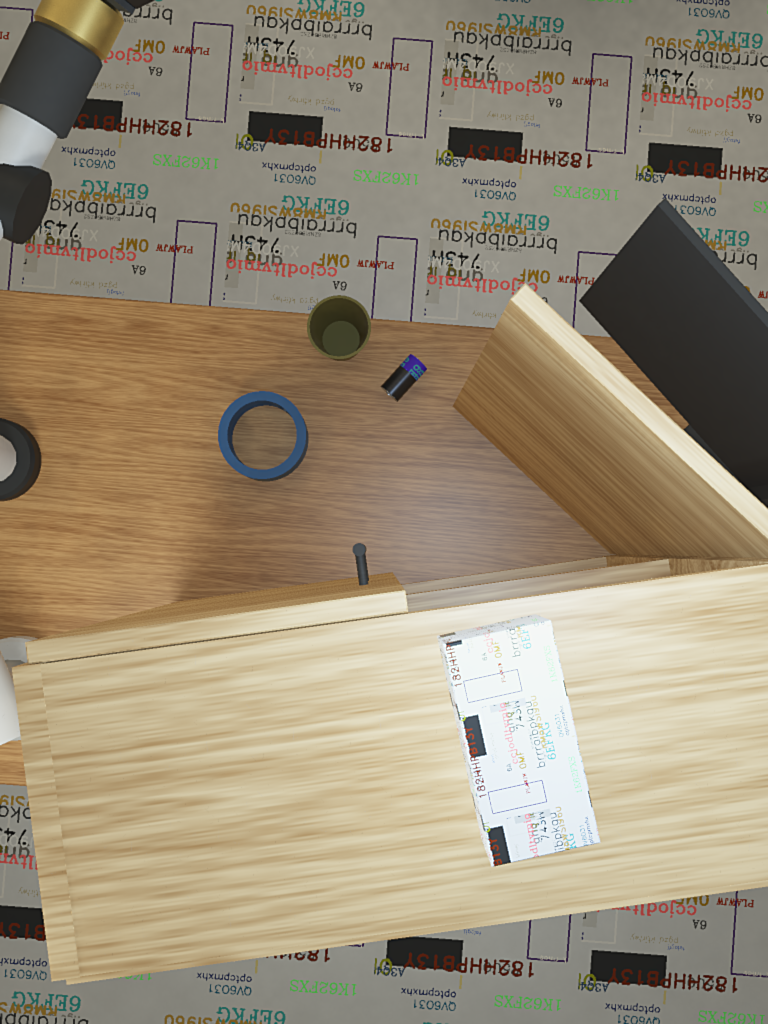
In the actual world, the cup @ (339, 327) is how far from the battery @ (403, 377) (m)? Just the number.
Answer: 0.10
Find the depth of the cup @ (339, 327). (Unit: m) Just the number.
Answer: 1.37
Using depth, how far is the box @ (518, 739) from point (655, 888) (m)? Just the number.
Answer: 0.16
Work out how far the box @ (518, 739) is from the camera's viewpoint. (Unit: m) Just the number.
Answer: 0.70
